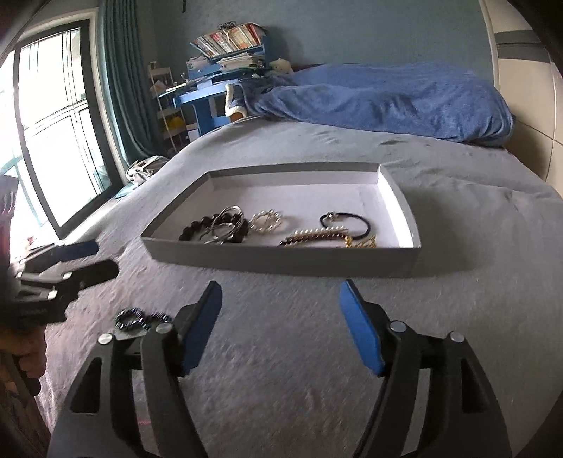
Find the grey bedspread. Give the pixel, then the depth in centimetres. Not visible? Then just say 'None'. (299,370), 12.3 centimeters
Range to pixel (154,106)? 158.6 centimeters
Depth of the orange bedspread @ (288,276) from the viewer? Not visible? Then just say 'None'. None
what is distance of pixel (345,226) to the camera 24.0 centimeters
